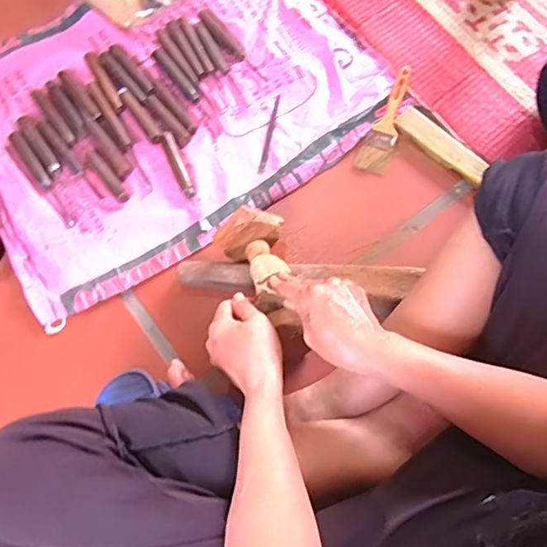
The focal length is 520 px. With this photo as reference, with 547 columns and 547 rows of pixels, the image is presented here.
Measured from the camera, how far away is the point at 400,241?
2.392 ft

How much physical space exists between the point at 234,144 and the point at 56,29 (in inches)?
14.91

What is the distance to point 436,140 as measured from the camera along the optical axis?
74.8 centimetres

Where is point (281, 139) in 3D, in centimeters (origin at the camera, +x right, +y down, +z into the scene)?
(1.3, -20.3, 79.1)

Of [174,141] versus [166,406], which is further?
[174,141]

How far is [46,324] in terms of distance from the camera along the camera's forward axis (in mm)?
721

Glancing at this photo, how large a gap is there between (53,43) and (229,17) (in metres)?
0.288

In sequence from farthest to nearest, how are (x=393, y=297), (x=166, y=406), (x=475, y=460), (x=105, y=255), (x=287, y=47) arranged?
(x=287, y=47)
(x=105, y=255)
(x=393, y=297)
(x=166, y=406)
(x=475, y=460)

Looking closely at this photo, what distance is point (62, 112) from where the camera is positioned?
83.0 cm

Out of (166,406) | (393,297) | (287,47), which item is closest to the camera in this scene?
(166,406)

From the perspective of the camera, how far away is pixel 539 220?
0.478 meters

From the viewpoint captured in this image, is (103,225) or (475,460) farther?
(103,225)

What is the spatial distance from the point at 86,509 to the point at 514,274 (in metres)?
0.441

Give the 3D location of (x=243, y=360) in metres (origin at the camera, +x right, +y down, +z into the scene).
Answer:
(-0.030, 0.091, 0.546)

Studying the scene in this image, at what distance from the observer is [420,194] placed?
74.1 centimetres

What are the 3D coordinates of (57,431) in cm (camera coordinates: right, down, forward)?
(-18.9, 13.9, 46.9)

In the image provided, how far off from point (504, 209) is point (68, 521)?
18.90 inches

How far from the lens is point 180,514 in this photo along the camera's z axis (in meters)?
0.451

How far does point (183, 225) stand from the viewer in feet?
2.474

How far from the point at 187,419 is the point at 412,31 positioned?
69.1 cm

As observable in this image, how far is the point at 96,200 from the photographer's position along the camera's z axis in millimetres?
784

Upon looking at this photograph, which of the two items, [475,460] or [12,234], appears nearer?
[475,460]

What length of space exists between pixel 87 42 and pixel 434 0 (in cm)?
56.7
